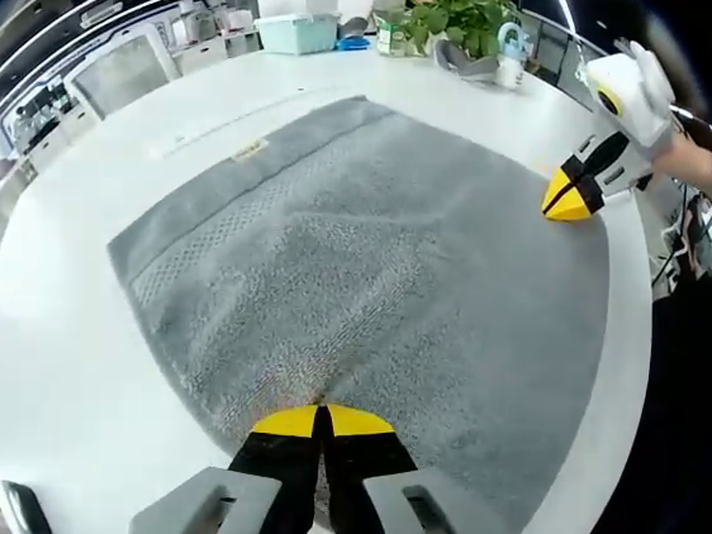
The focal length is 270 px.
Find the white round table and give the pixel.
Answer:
(66, 357)

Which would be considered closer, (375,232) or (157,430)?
(157,430)

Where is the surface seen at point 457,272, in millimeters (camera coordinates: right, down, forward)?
(65, 3, 162)

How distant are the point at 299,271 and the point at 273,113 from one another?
0.845ft

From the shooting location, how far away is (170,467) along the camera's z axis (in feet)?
0.28

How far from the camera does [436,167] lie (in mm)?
227

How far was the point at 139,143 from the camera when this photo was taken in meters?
0.28

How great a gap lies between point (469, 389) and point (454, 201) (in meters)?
0.14

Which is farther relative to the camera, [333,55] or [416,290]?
[333,55]

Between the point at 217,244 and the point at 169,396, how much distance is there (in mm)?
104

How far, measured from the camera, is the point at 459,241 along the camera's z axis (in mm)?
177

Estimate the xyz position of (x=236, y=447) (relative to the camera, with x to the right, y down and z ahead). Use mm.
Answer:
(-56, 87, 98)

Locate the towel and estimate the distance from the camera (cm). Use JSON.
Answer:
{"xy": [370, 270], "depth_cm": 15.9}

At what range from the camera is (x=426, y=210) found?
192 mm

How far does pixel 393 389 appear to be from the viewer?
120mm

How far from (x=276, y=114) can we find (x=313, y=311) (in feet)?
0.91

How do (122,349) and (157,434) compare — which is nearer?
(157,434)

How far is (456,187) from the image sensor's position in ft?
0.69

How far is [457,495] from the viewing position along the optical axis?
0.04 meters
